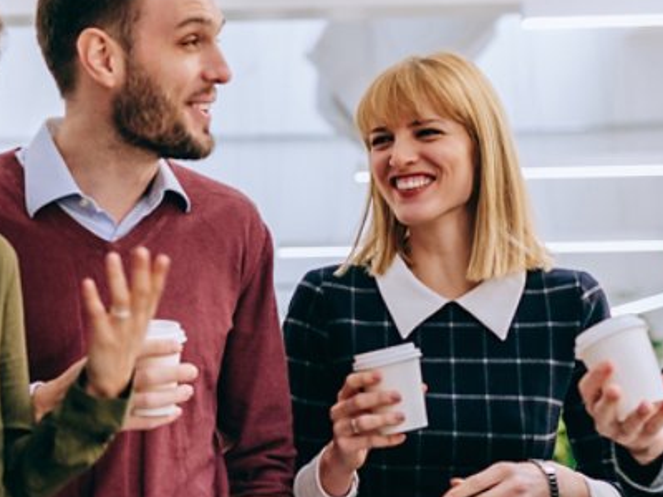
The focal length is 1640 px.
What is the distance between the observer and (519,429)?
7.32 feet

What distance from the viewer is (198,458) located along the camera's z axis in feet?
6.64

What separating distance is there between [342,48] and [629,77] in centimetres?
366

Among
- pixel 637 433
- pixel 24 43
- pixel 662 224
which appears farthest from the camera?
pixel 662 224

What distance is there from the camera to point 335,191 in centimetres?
1343

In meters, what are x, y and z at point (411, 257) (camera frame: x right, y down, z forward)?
(0.12, 0.01, 2.36)

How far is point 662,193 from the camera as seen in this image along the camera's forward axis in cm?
1325

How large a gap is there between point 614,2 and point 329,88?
17.5ft

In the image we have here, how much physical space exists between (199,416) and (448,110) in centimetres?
57

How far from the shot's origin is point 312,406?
2.34 metres

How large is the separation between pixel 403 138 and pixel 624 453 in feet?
1.75

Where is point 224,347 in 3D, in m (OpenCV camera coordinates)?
(-0.14, 0.13, 2.14)

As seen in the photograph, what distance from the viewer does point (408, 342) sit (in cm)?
228

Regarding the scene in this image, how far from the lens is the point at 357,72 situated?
1004 centimetres

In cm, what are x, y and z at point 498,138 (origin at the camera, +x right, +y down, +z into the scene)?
(23, -15, 232)

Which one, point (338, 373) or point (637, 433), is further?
point (338, 373)

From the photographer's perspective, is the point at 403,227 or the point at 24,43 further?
the point at 24,43

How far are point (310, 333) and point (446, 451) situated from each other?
278 mm

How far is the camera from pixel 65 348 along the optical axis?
78.8 inches

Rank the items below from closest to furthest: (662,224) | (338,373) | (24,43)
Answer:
(338,373) < (24,43) < (662,224)

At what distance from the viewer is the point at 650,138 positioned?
1319 centimetres

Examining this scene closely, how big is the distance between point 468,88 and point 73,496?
0.80 metres
